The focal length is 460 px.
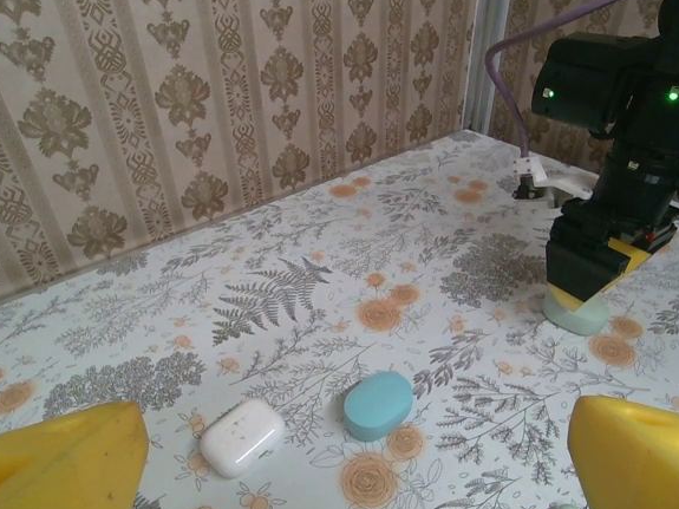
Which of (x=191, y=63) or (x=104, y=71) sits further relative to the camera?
(x=191, y=63)

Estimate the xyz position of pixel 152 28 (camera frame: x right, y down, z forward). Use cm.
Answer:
(-20.6, -24.9, 50.7)

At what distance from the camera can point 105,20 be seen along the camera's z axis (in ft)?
1.563

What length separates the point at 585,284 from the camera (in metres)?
0.381

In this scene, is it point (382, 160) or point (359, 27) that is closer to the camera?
point (359, 27)

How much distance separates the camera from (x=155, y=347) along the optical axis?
1.443 feet

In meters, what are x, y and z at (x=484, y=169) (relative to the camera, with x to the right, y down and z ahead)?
(0.234, -0.137, 0.736)

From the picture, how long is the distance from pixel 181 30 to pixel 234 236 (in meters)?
0.249

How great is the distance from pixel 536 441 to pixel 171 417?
29.0cm

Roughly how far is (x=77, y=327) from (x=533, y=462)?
434 millimetres

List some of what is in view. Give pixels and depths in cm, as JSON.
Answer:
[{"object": "white charging case", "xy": [243, 436], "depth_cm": 33.8}, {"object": "teal charging case", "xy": [378, 404], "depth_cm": 35.4}]

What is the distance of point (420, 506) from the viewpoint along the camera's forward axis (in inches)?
12.35

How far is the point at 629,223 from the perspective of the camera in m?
0.354

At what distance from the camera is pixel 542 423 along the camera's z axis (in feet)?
1.186

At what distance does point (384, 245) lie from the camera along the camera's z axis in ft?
1.870

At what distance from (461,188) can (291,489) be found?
49.6 centimetres

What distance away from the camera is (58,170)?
51.2 centimetres
